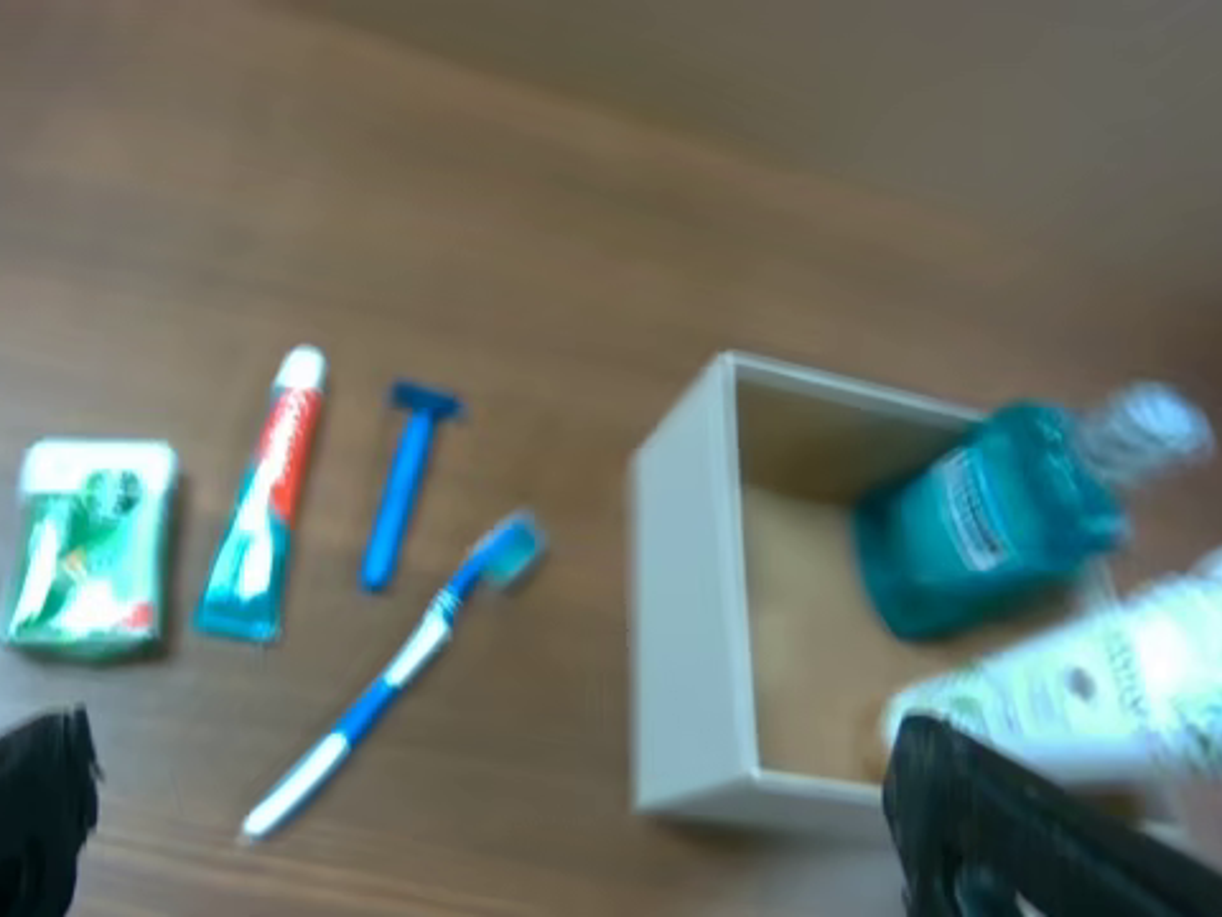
Need to know how long the green soap pack near column 82, row 599 is before moving on. (in millimetres)
Answer: 92
To grasp the green soap pack near column 82, row 599, what opening width is needed? (in millimetres)
Answer: 55
